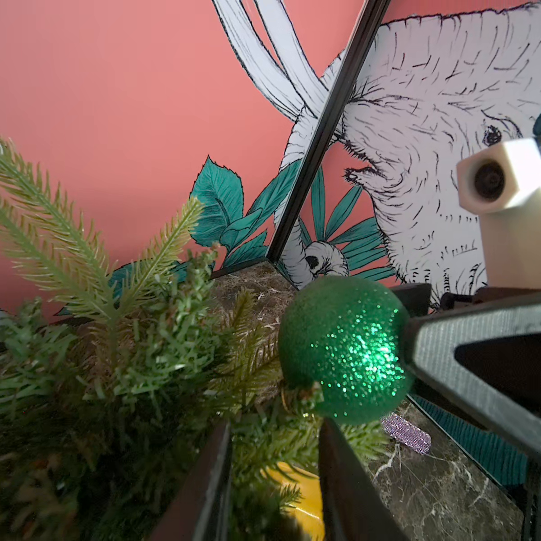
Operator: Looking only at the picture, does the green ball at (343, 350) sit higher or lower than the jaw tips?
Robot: higher
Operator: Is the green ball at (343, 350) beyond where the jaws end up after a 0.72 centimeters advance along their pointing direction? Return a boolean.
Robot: true
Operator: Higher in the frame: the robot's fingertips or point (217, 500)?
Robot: the robot's fingertips
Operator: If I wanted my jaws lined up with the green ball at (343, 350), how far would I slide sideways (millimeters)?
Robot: right 24 millimeters
